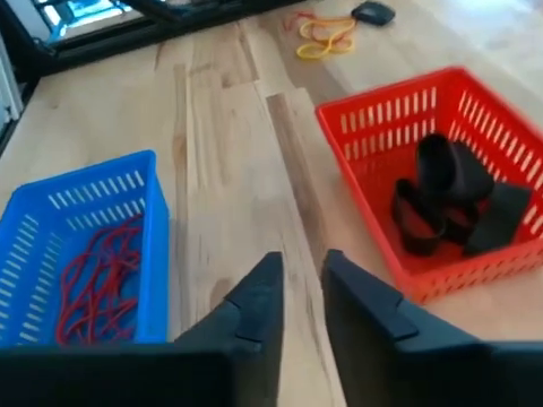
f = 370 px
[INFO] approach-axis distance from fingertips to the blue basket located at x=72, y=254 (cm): 16.4
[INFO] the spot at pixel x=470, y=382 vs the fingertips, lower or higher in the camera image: lower
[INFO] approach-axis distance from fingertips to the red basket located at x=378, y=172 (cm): 18.1
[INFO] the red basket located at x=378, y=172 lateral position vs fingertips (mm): 72 right
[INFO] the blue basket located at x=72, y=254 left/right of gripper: left
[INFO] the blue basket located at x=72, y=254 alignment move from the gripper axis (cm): 17.1 left, 8.6 down
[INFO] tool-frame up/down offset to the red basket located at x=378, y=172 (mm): 22 down
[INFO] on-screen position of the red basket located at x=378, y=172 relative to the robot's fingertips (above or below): above
